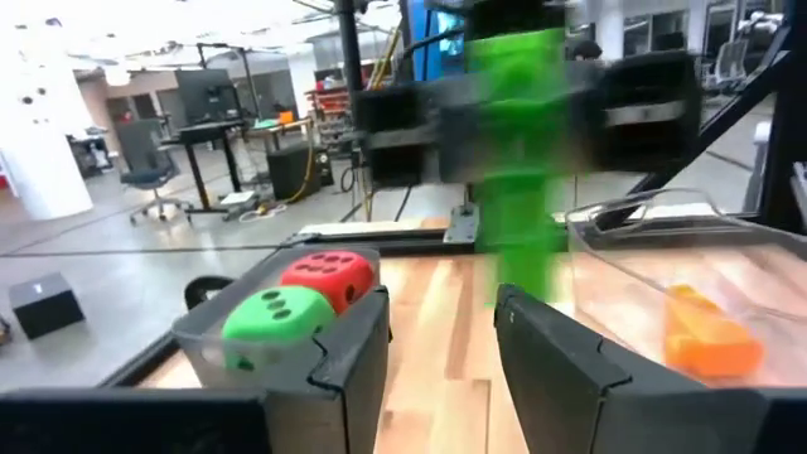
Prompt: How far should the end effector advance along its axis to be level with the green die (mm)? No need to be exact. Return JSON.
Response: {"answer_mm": 215}

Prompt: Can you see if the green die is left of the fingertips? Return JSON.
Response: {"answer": true}

